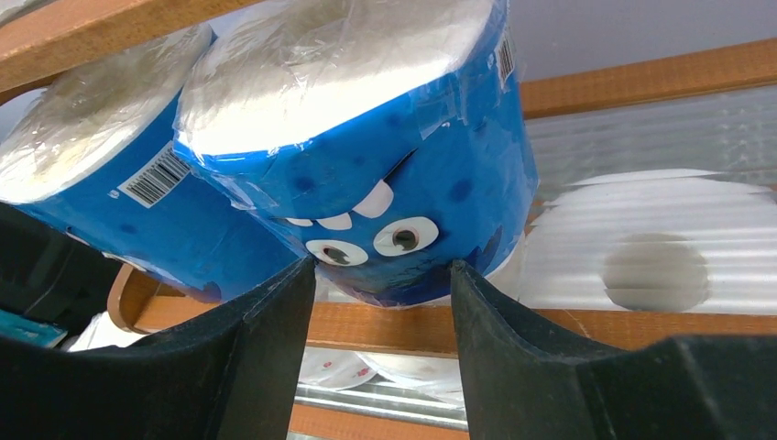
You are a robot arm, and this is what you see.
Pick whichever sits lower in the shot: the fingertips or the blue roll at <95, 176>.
the fingertips

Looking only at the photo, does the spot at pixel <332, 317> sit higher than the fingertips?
no

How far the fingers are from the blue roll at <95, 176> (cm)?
10.5

